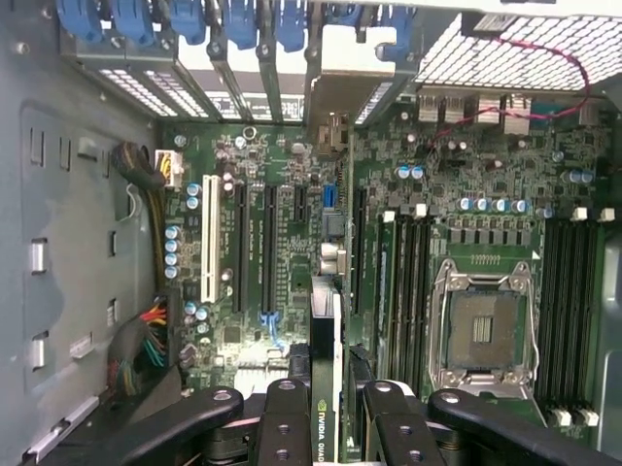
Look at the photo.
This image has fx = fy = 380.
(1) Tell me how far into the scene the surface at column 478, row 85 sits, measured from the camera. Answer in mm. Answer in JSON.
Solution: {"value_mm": 235}
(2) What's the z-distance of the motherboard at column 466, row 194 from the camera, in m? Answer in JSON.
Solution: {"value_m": 0.275}
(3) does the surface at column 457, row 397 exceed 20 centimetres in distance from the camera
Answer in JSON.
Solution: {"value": false}
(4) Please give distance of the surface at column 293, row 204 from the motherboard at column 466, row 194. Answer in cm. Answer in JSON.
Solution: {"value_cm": 12.5}
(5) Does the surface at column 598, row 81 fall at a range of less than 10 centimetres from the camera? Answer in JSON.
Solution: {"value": false}
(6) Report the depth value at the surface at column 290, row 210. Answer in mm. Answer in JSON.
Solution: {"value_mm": 271}
